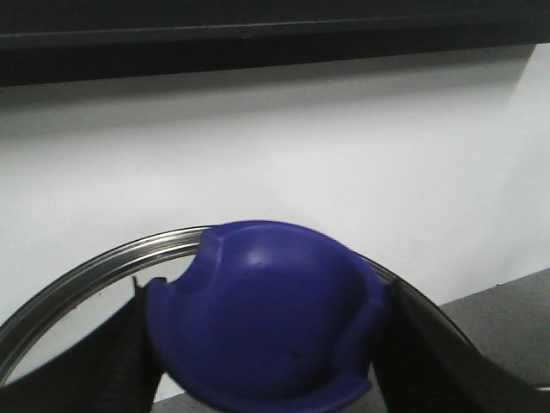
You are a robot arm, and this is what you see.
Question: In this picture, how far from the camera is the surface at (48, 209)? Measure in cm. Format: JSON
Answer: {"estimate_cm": 27.8}

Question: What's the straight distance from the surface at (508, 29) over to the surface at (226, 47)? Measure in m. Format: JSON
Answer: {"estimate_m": 0.196}

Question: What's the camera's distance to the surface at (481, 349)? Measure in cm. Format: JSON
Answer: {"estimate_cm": 43.9}

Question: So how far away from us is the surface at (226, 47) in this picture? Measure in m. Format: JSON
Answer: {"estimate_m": 0.220}

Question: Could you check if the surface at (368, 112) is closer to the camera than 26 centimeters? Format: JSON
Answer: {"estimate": false}

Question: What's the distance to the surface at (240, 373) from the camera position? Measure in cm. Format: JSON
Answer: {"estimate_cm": 9.6}

